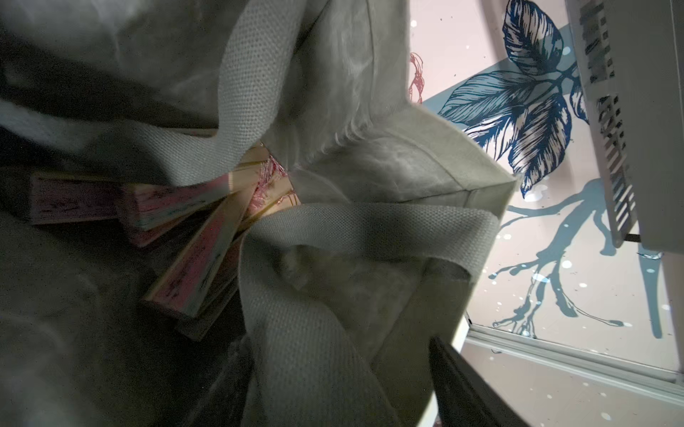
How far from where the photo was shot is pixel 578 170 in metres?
0.413

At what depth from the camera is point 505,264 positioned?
0.589 metres

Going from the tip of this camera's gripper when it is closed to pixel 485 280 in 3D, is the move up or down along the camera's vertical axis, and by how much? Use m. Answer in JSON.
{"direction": "down", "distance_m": 0.124}

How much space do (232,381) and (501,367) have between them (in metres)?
0.812

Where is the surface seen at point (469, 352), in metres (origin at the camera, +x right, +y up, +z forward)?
(0.390, -0.398, 0.724)

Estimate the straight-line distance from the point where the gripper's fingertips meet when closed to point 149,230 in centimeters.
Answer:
16.8

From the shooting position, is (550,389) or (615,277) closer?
(615,277)

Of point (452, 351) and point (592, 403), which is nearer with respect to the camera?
point (452, 351)

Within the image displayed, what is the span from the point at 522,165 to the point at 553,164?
1.79 inches

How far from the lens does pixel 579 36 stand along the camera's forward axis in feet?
0.768

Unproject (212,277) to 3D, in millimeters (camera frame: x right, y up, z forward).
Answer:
(-110, -53, 207)

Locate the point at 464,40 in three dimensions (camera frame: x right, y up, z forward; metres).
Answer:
(0.217, 0.278, 0.417)

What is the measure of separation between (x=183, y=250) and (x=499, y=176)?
238 mm

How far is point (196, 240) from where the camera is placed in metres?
0.210

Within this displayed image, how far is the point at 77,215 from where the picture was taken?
0.486 feet

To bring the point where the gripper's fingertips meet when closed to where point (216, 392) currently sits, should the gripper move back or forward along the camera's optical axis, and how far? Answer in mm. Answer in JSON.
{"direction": "back", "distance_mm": 25}

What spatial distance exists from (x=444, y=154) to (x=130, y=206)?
0.212 m

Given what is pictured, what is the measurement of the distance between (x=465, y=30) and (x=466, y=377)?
50.8cm

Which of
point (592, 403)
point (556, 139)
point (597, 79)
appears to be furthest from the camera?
point (592, 403)

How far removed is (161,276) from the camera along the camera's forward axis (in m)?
0.182

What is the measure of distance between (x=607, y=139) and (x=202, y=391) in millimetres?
398

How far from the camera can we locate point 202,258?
0.681ft

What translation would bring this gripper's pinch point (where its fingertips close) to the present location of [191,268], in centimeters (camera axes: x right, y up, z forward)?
(-12.2, 0.7, 10.2)

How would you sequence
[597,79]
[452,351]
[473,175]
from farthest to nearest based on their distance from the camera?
[597,79] → [473,175] → [452,351]

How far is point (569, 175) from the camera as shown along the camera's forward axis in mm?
424

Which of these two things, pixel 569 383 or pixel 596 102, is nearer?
pixel 596 102

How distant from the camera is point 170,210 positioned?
0.188 meters
